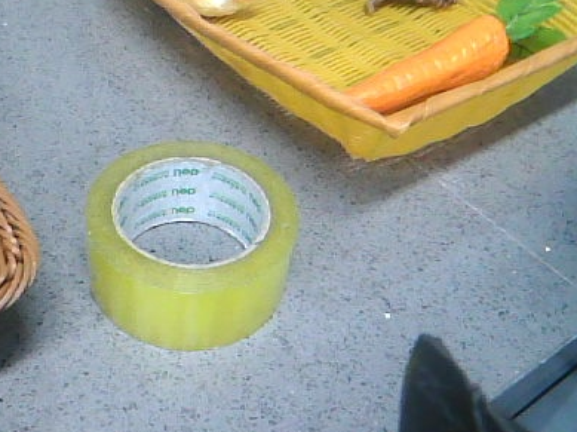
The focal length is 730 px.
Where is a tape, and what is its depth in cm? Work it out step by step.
Location: (177, 306)
Edges: (88, 246), (292, 246)
Size in pixels = 292 - 88 = 204 px
Physical size ≈ 10.1 cm
Depth = focal length × physical size / size in pixels = 730 × 10.1 / 204 = 36.1 cm
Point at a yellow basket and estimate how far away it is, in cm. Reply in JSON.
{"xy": [306, 42], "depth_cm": 55.6}
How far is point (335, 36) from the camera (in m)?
0.56
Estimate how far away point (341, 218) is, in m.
0.45
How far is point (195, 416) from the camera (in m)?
0.35
